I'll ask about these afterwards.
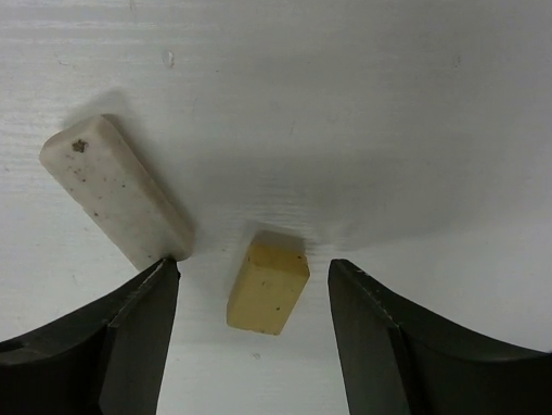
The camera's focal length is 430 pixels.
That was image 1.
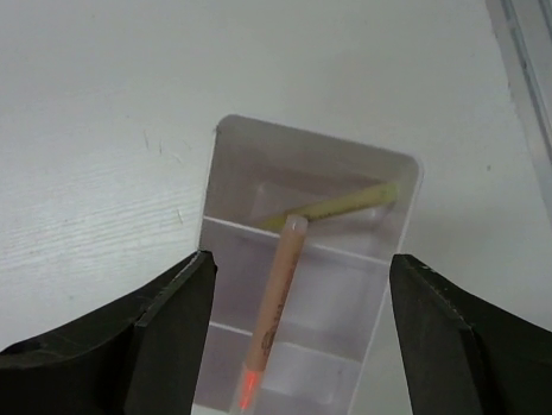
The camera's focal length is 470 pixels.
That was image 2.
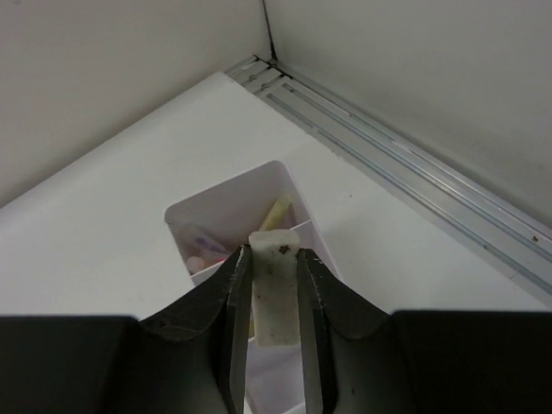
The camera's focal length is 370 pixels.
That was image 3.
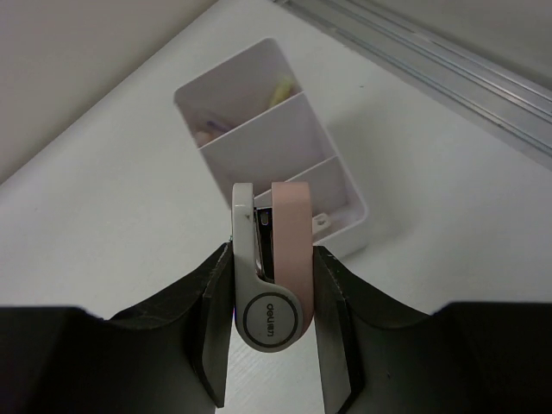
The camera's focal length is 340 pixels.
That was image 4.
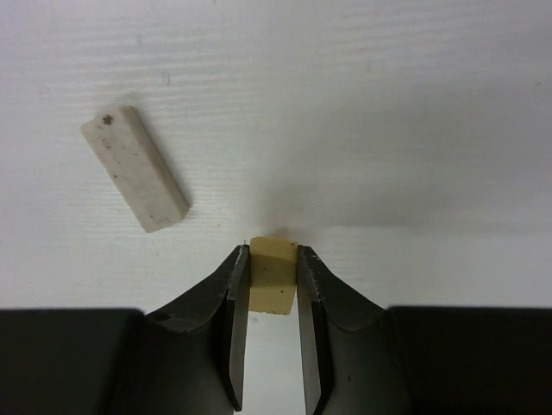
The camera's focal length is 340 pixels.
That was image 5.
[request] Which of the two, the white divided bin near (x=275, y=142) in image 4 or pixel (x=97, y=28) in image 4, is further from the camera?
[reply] Pixel (x=97, y=28) in image 4.
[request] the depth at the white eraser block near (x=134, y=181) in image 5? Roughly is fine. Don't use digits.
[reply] One hundred fifty millimetres.
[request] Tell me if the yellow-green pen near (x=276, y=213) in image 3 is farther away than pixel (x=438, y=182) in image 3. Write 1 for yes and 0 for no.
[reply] 0
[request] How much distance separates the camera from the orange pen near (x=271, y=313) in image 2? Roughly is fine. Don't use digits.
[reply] Two hundred twenty-seven millimetres.
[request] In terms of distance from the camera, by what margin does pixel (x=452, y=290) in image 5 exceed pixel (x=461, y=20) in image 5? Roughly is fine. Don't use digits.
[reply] Fifty-two millimetres.
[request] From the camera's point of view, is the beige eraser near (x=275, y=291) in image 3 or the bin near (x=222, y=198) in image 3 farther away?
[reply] The bin.
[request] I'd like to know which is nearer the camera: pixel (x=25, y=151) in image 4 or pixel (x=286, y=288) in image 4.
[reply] Pixel (x=286, y=288) in image 4.
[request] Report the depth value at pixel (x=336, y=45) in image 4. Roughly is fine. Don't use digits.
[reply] Four hundred sixteen millimetres.
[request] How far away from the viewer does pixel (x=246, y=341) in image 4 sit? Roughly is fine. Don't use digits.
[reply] One hundred twenty-four millimetres.
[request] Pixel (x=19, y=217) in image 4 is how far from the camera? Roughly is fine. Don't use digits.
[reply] Four hundred sixty millimetres.
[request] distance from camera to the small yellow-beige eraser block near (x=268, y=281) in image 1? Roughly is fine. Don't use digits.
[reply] One hundred forty-eight millimetres.
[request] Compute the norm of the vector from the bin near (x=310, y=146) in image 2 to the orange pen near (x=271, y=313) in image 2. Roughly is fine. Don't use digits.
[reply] Eighty-four millimetres.
